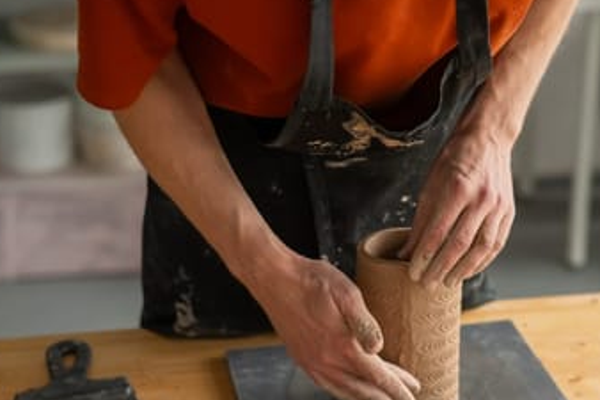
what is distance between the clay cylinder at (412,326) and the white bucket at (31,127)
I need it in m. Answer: I get 1.942 m.
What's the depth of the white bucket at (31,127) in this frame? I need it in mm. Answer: Close to 3529 mm.
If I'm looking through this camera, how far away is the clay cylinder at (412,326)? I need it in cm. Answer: Close to 173.8 cm.
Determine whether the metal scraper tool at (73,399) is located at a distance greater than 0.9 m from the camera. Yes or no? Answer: yes
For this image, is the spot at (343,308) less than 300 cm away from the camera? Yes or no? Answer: yes
